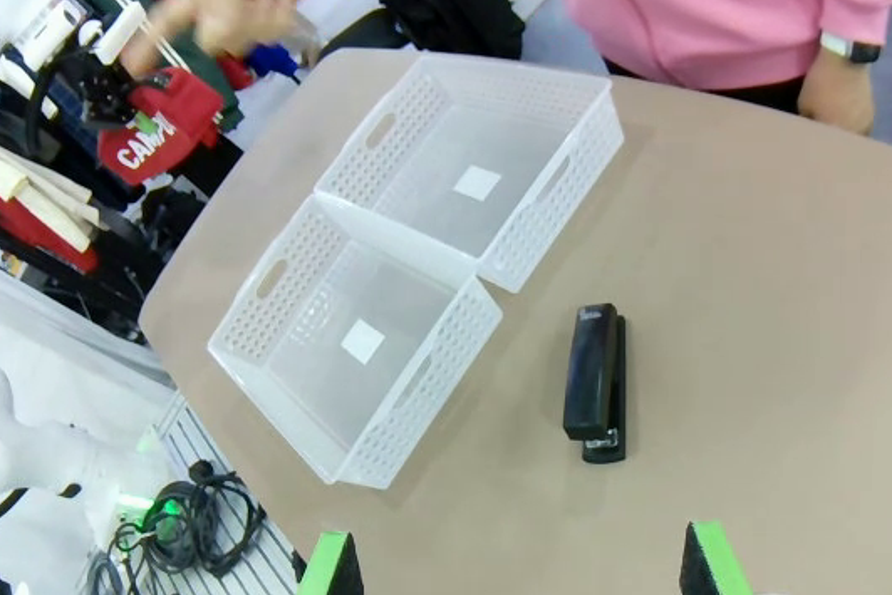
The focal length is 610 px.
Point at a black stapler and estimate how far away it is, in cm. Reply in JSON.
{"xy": [596, 399], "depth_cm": 41.3}
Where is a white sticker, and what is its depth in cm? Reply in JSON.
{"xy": [475, 181], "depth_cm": 63.5}
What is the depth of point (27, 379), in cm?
142.2
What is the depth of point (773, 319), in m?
0.430
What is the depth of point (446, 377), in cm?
52.2
